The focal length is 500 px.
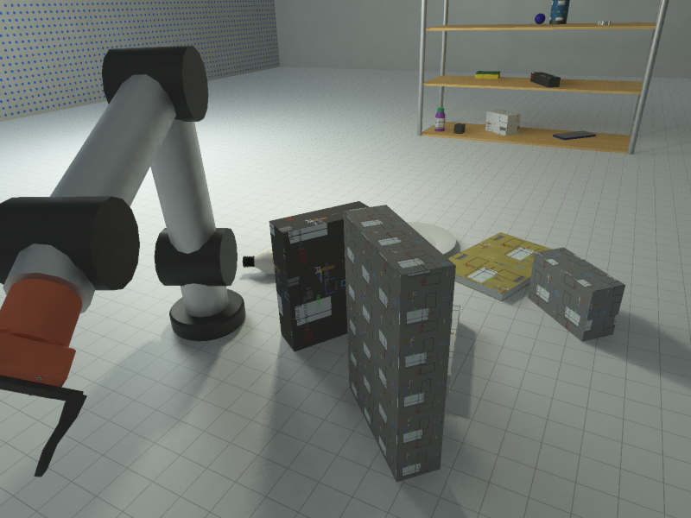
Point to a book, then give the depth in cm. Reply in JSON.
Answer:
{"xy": [497, 265], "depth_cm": 106.8}

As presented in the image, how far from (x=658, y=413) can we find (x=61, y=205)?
79.9cm

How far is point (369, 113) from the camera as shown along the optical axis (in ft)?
8.80

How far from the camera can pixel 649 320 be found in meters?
0.90

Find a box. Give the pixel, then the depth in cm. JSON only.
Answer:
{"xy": [311, 274], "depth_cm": 80.5}

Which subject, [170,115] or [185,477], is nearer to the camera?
[185,477]

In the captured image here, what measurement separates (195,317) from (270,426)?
0.929 feet

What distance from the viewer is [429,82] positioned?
2.12m

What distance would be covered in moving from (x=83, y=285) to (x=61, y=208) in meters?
0.08

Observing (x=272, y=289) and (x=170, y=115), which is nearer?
(x=170, y=115)

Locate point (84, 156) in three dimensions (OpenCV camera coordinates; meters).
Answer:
(-0.301, -0.118, 0.579)

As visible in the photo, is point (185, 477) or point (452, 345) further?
point (452, 345)

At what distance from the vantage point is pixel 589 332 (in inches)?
33.33

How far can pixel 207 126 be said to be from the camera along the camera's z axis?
251.2 cm

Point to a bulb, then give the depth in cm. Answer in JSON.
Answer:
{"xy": [261, 262], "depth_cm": 107.3}

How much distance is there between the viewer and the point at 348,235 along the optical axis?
2.079ft

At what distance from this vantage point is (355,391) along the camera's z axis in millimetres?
736

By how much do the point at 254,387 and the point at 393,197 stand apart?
88.1 cm

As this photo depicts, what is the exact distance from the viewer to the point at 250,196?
1561mm

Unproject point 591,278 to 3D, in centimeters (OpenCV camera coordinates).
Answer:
(41.3, 3.3, 84.4)
